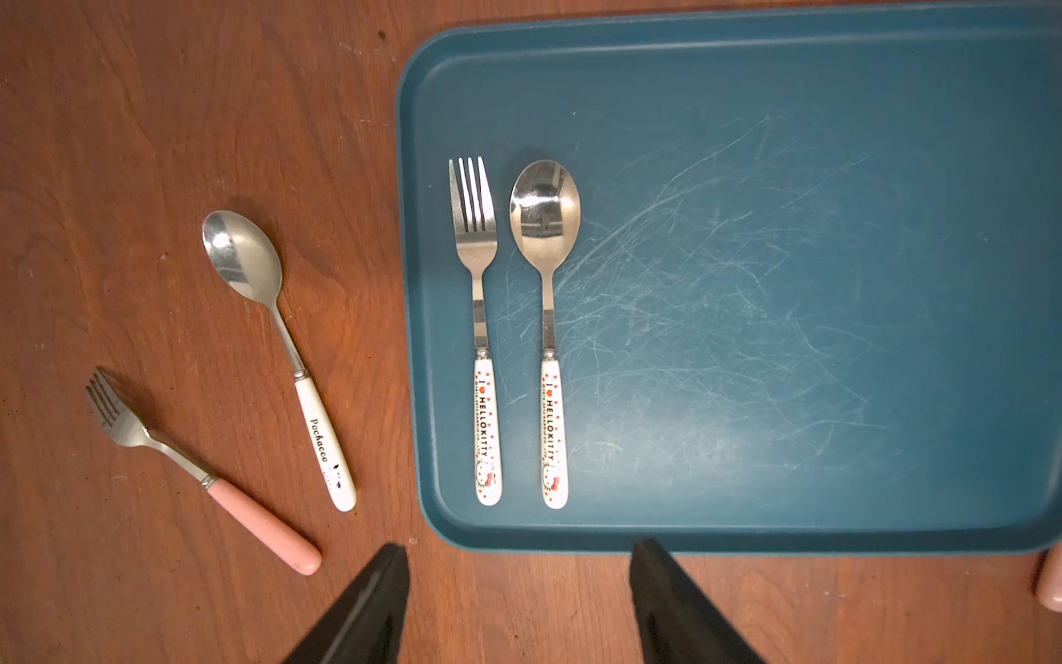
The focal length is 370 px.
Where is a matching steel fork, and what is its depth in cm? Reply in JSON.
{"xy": [470, 195], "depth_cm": 20.2}
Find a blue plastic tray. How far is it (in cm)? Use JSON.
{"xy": [809, 278], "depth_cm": 20.4}
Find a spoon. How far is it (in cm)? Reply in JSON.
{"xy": [543, 203], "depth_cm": 18.6}
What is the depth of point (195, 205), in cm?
21.2
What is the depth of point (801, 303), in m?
0.21
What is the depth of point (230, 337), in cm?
22.3
